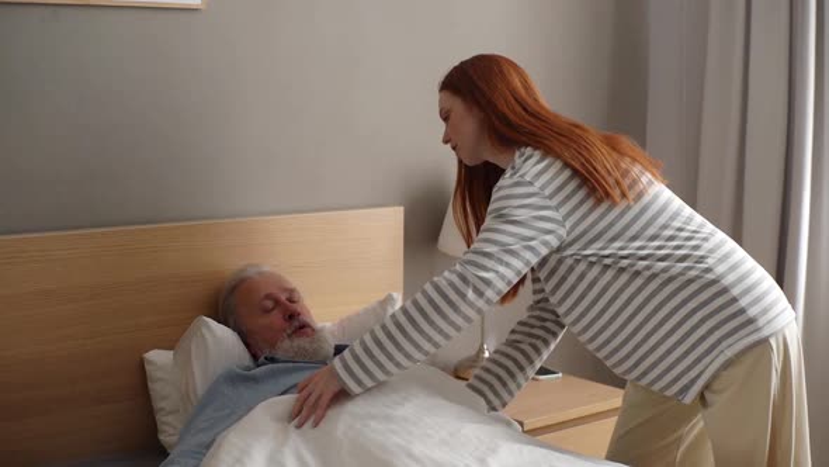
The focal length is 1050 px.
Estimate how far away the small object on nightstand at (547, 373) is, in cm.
316.4
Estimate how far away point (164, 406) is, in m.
2.54
